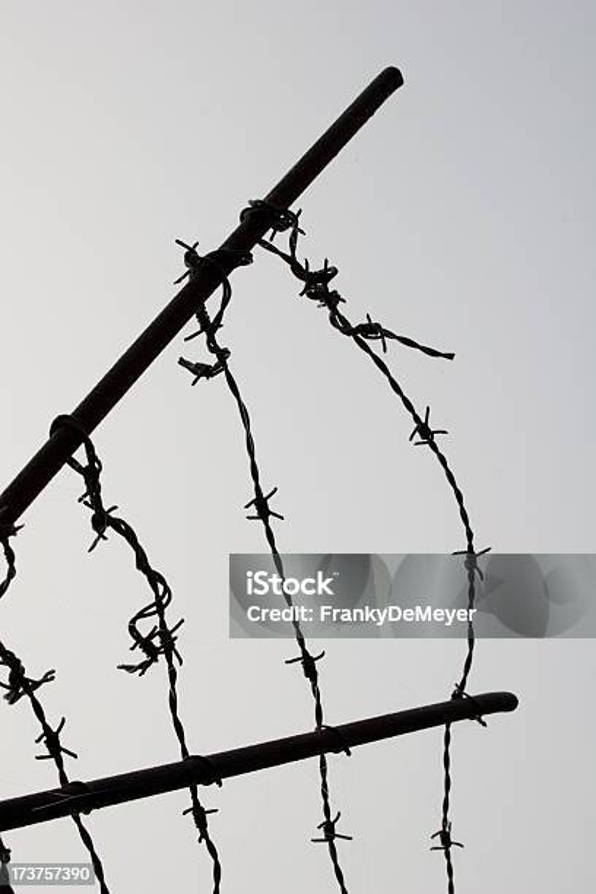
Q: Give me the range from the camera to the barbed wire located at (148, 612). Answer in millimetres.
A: 1217 mm
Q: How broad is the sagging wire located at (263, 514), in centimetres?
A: 2.1 cm
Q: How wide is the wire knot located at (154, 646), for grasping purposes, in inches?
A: 1.5 in
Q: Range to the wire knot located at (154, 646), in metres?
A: 1.163 m
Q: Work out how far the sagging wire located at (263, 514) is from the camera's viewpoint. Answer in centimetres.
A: 131.4 cm
